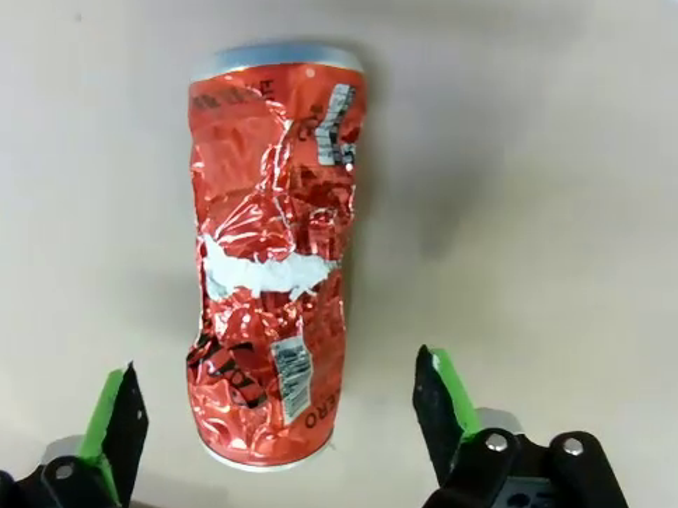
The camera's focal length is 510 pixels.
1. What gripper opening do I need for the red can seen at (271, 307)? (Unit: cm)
approx. 4.3 centimeters
